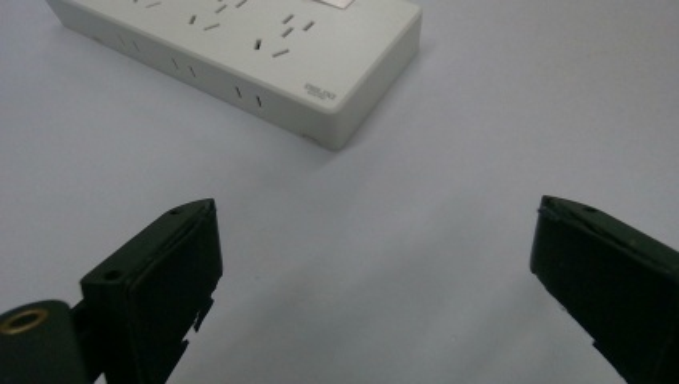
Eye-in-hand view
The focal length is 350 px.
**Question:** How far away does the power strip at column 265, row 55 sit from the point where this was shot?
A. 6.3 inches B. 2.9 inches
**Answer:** A.

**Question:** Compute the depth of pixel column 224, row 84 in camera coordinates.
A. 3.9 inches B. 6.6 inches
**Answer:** B.

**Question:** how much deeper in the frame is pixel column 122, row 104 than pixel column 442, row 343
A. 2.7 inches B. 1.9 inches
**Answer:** A.

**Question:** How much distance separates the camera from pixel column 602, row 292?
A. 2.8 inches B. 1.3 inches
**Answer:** A.

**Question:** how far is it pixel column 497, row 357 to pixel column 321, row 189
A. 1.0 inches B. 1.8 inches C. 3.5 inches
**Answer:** C.

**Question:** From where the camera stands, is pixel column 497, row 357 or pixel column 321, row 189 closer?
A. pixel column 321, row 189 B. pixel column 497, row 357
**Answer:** B.

